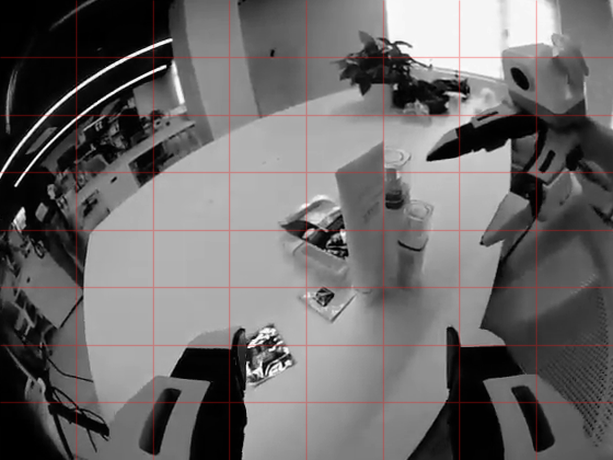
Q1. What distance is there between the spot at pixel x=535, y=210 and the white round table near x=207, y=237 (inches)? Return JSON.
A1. {"answer_in": 20}

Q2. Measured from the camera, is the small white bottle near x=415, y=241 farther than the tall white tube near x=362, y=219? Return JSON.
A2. {"answer": true}

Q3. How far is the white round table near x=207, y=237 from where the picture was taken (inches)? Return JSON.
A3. {"answer_in": 17}

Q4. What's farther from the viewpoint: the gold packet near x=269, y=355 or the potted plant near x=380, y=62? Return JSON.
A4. {"answer": "potted plant"}

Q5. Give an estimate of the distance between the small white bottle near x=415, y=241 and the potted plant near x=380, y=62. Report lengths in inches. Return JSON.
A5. {"answer_in": 37}

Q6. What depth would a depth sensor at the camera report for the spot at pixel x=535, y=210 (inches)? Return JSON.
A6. {"answer_in": 4}

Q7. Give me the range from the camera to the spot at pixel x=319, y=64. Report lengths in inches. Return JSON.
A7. {"answer_in": 88}

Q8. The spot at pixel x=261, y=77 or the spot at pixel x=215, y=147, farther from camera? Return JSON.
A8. {"answer": "spot at pixel x=261, y=77"}

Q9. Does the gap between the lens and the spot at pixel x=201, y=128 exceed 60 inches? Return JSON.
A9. {"answer": true}

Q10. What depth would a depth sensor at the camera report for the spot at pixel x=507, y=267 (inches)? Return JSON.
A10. {"answer_in": 9}

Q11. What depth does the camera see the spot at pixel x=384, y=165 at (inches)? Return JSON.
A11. {"answer_in": 7}

